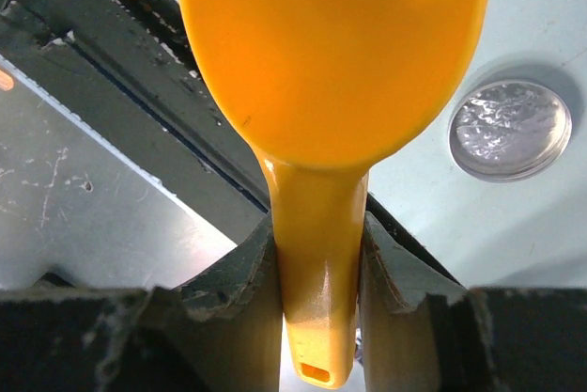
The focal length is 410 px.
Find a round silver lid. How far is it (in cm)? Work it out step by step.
Position in the image: (511, 119)
Endpoints: (450, 130), (571, 130)
Apparent span = 571 - 450 = 121 px
Real span: about 8.6 cm
Depth = focal length * real span / apparent span = 410 * 8.6 / 121 = 29.1 cm
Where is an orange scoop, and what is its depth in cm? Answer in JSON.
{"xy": [334, 25], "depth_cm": 7.3}
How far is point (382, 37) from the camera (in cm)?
7.2
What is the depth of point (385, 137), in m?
0.079
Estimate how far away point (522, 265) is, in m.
0.386
